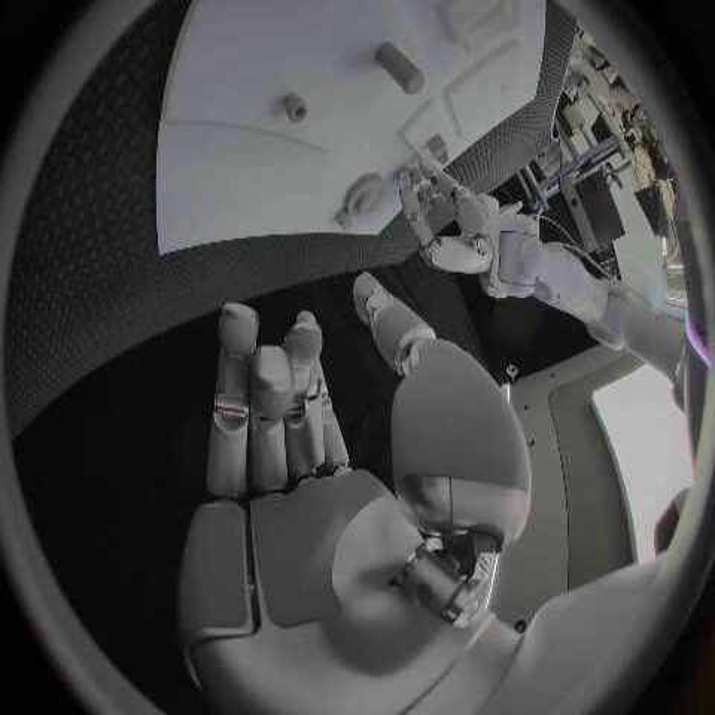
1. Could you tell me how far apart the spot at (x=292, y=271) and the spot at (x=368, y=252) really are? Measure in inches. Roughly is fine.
9
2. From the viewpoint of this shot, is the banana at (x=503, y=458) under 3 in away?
no banana in this image
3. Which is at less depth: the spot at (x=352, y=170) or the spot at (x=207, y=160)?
spot at (x=207, y=160)
